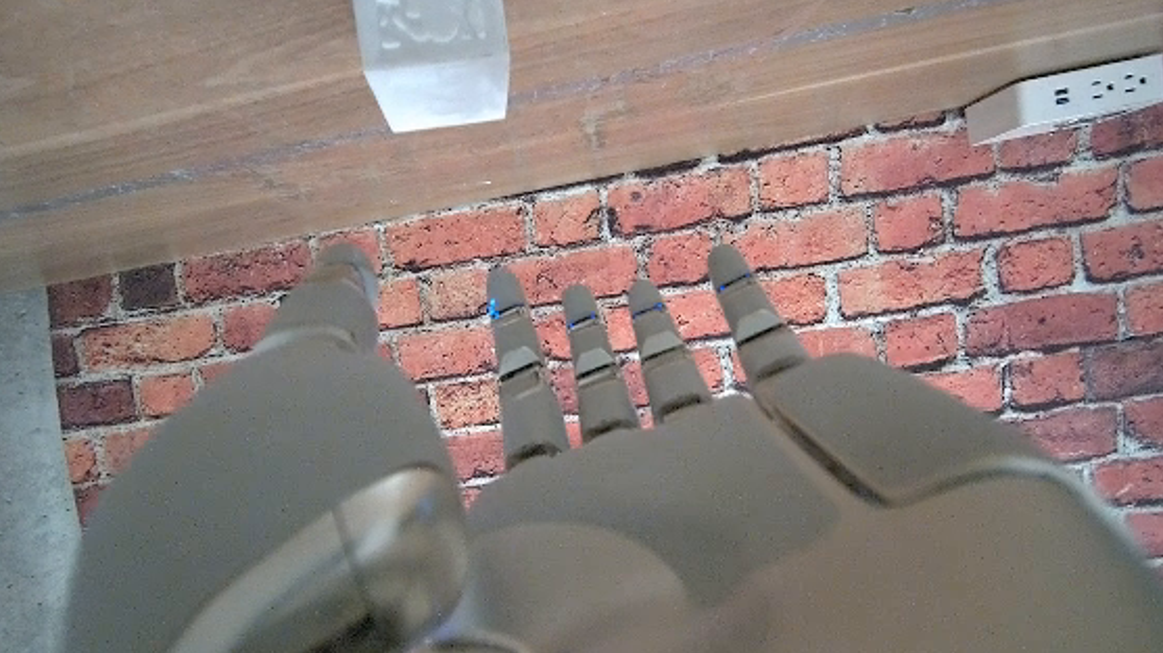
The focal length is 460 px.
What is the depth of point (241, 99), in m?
0.27
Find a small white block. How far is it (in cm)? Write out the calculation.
Location: (424, 26)
Edges: (359, 39), (503, 18)
Span in the image = √((503 − 359)² + (39 − 18)²) = 146 px
True span ≈ 5.2 cm
Distance = focal length × true span ÷ span in the image = 460 × 5.2 ÷ 146 = 16.4 cm
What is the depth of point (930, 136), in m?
0.56
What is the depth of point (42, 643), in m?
0.67
